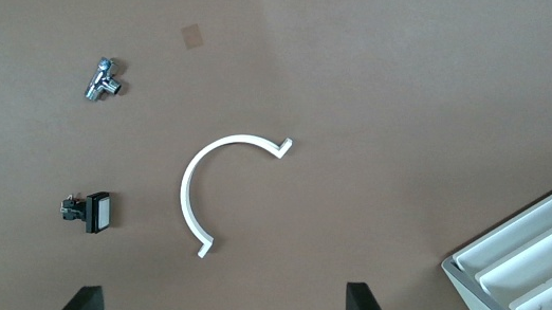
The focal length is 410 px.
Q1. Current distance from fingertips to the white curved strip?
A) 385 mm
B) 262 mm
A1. A

